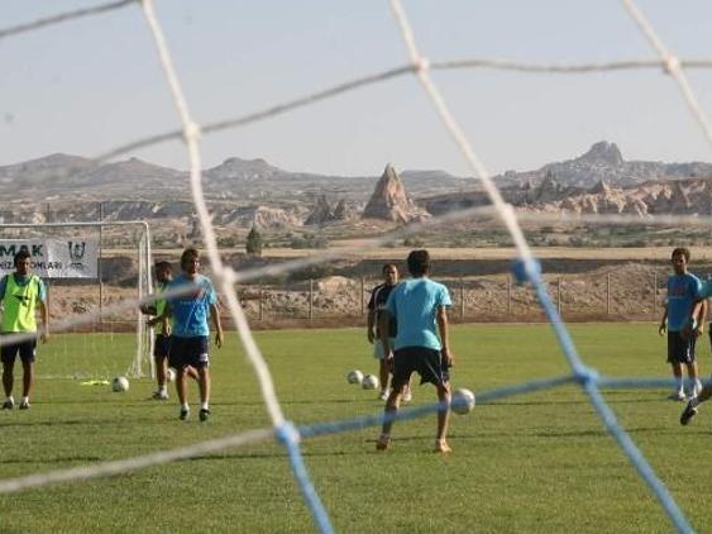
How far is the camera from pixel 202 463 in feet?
37.5

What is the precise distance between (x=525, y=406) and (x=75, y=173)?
1156cm

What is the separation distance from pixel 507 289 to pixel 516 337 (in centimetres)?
2106

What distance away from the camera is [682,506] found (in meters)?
9.22

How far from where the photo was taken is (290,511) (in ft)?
30.4

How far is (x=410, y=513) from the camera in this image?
912 cm

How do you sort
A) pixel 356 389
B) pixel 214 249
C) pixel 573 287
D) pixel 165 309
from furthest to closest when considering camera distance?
pixel 573 287 > pixel 356 389 > pixel 165 309 > pixel 214 249

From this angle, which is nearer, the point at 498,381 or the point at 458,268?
the point at 498,381

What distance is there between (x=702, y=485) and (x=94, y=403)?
9.22 m

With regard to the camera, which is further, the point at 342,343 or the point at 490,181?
the point at 342,343

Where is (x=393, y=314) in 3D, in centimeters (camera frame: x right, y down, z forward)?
(28, 36, 1247)

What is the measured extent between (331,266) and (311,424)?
54609 mm

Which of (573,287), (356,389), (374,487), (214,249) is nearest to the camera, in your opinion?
(214,249)

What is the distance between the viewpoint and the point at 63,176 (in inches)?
190

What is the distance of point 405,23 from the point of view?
4885 millimetres

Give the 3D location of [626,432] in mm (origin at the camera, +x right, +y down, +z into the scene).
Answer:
(2187, 1334, 13404)

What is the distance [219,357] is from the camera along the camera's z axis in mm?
29246

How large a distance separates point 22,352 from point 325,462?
5.39m

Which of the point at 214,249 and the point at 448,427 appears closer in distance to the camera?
the point at 214,249

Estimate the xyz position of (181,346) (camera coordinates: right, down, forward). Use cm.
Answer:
(-155, 70, 1484)

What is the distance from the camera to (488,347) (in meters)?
31.4

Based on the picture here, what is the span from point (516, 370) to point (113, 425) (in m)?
10.1

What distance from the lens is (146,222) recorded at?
77.2ft
